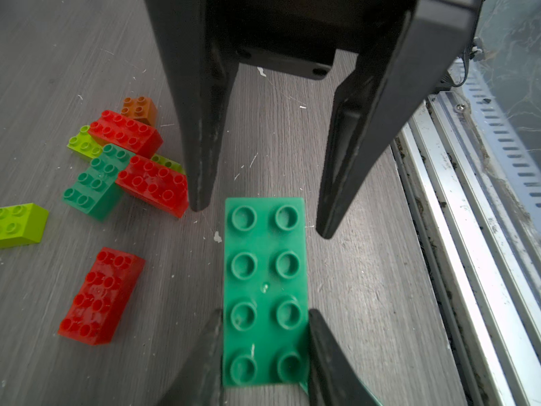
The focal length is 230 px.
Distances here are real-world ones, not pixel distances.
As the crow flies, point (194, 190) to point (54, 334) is 19.8 cm.
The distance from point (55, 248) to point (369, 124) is 28.1 cm.
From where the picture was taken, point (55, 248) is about 21.0 cm away.
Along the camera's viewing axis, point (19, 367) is 17.2 cm out.
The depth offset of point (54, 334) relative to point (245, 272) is 9.9 cm.
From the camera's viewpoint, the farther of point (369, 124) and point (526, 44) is point (526, 44).
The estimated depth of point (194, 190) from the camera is 9.4 cm.
